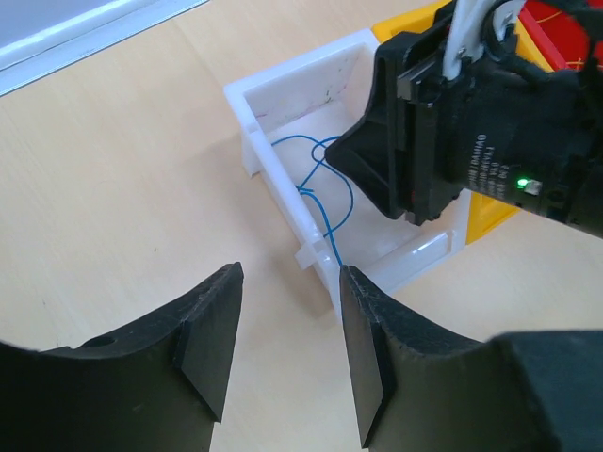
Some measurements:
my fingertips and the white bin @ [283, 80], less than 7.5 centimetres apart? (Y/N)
N

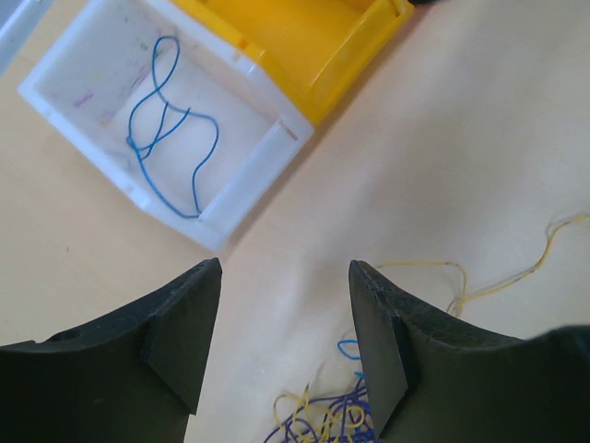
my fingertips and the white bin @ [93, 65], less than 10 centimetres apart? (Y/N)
N

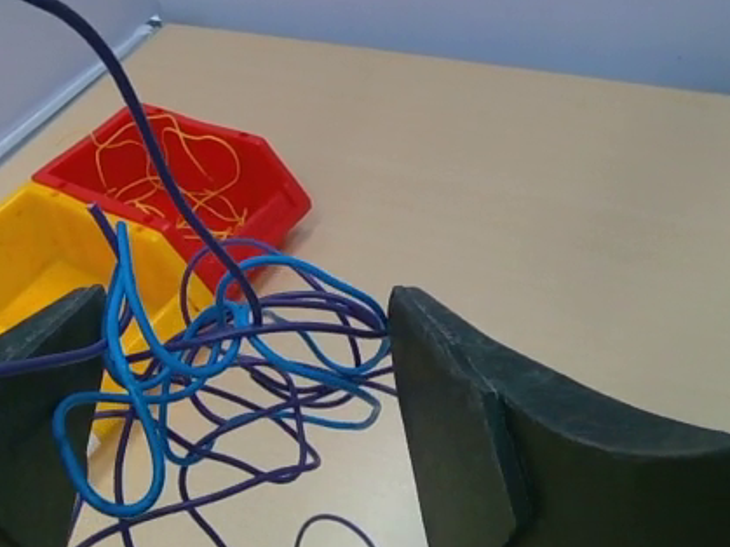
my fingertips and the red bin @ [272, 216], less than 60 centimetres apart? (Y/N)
Y

